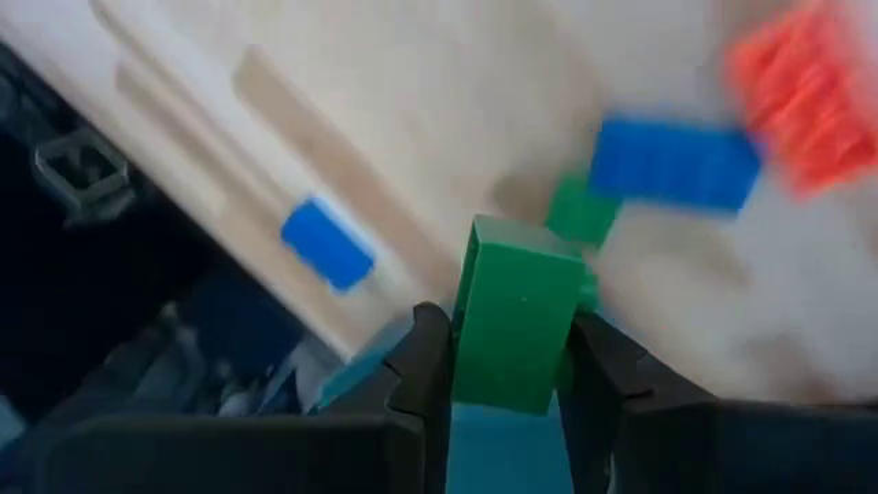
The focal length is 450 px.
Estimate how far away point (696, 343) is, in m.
0.252
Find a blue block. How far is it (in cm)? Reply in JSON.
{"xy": [672, 163], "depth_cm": 18.6}
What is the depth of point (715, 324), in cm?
24.1
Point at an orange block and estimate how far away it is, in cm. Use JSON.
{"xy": [797, 73], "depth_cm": 15.7}
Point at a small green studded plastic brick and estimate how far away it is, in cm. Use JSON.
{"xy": [580, 218], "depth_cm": 21.6}
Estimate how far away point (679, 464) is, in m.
0.053
